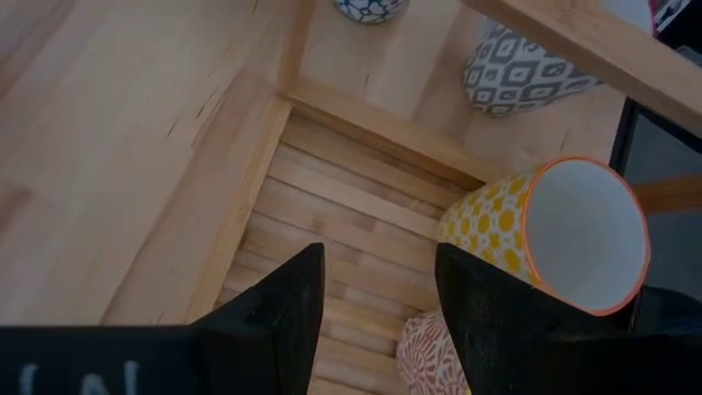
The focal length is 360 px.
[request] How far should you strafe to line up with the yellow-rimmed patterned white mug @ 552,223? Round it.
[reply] The side-to-side move that centers the gripper on the yellow-rimmed patterned white mug @ 552,223 is 5 inches to the right.
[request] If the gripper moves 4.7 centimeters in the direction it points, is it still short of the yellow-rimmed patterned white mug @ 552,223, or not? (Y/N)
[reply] Y
